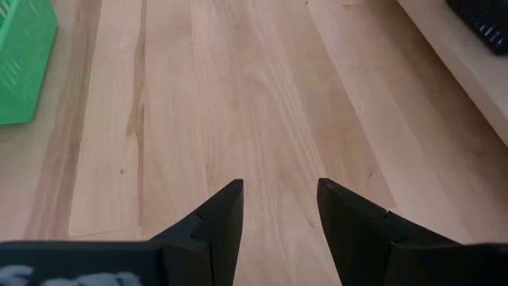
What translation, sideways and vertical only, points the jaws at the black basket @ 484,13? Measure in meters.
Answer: Jog 0.189 metres to the right and 0.084 metres up.
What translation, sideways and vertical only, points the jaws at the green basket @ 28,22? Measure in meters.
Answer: Jog 0.195 metres to the left and 0.075 metres up.
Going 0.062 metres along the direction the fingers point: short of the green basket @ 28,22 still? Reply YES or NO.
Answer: YES
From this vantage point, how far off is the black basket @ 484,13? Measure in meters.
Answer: Around 0.223 metres.
